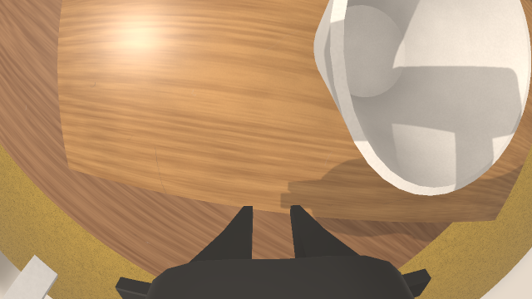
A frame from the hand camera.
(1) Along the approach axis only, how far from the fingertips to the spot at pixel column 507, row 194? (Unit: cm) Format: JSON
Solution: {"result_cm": 3.3}
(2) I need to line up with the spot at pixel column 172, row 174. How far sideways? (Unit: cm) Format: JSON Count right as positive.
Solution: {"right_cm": -6.6}
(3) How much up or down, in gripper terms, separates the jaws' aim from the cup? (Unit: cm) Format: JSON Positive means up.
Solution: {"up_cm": 6.6}
